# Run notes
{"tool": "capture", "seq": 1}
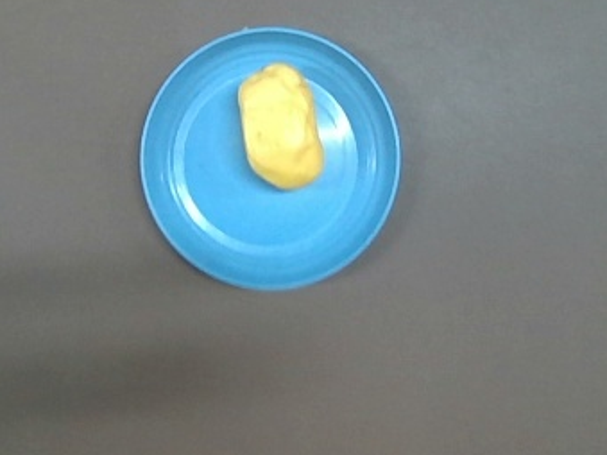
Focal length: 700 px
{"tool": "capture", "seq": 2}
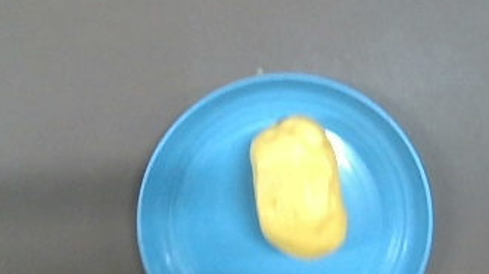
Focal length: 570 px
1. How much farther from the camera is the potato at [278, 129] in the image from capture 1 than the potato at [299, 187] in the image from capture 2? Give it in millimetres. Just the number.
146
